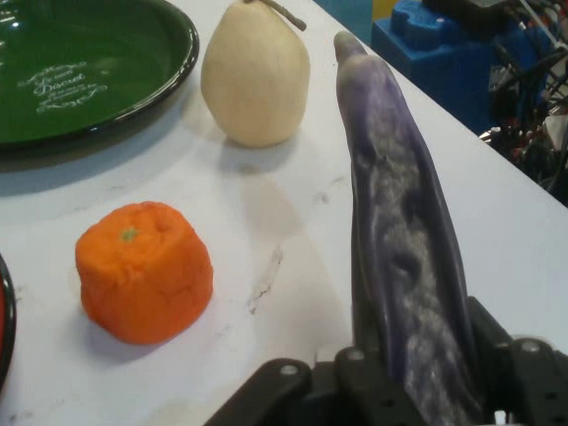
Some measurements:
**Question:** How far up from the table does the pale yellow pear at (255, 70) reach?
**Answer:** 3.4 inches

